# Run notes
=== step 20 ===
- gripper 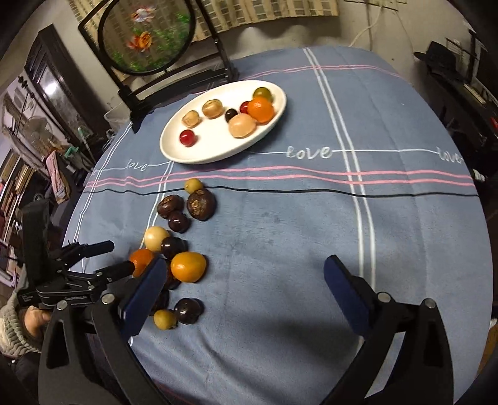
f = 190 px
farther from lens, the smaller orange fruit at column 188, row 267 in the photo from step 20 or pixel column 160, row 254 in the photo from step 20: pixel column 160, row 254 in the photo from step 20
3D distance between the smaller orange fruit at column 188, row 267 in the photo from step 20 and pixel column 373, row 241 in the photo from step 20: 20.3 cm
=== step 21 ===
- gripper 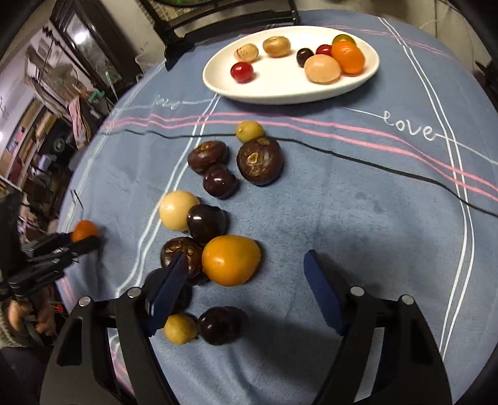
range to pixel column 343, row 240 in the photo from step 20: 18.2 cm
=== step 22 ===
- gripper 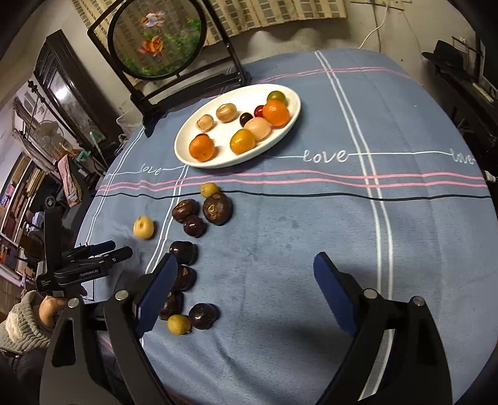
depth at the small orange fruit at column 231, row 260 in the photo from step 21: 12.0 cm
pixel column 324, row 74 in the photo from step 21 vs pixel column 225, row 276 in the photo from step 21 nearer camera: pixel column 225, row 276 in the photo from step 21
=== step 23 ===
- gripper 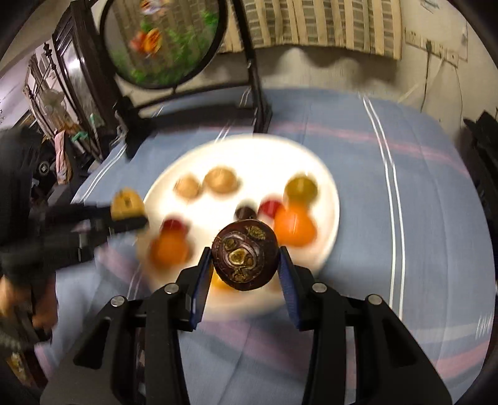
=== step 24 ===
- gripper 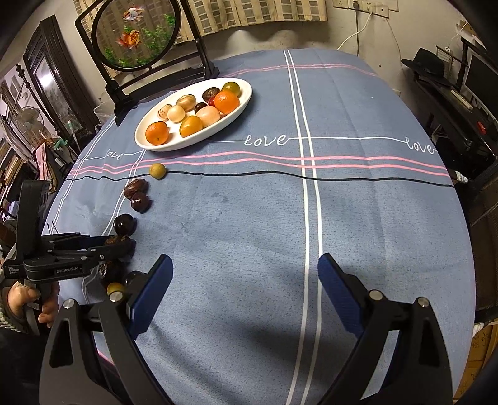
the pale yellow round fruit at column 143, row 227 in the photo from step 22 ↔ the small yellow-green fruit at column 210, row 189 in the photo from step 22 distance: 13.4 cm
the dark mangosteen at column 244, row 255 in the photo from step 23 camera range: 10.5 cm
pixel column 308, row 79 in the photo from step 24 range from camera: 33.5 cm
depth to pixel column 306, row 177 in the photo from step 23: 20.7 cm
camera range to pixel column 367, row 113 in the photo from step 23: 30.5 cm
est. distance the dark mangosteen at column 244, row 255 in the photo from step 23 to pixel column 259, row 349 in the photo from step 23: 11.9 cm
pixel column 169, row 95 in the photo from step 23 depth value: 33.6 cm
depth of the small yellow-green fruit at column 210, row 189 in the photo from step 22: 27.3 cm
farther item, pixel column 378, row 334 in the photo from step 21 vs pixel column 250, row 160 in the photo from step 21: pixel column 250, row 160 in the photo from step 21
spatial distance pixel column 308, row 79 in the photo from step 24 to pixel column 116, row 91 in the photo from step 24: 59.9 cm
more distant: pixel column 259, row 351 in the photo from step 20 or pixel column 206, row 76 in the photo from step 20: pixel column 206, row 76 in the photo from step 20
